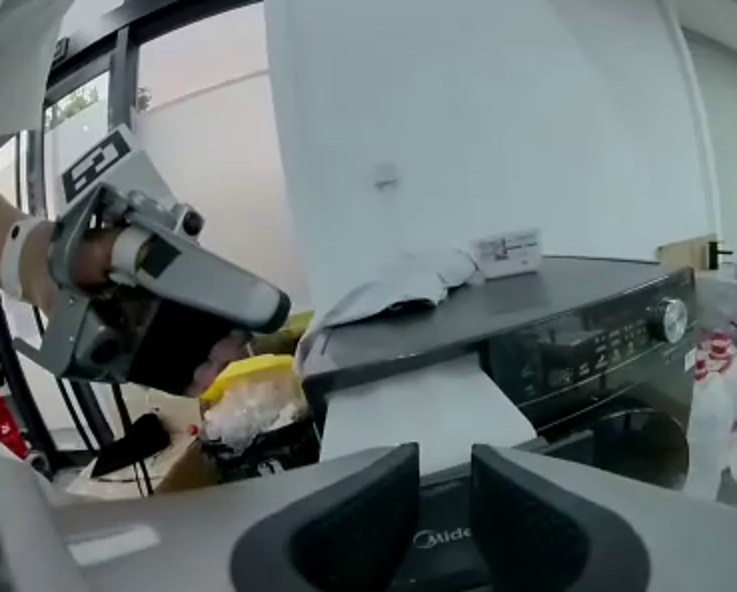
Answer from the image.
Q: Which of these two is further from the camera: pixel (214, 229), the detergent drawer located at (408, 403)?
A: Pixel (214, 229).
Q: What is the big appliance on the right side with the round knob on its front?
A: A washing machine
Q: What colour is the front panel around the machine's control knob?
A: Black
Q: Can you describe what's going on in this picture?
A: A hand-held or wrist-mounted gripper points at a dark Midea washing machine with a cloth and a small container on top, while another gripper device is held up on the left.
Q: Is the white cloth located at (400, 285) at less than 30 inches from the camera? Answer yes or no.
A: Yes.
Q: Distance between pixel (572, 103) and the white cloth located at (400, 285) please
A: Roughly 52.5 inches.
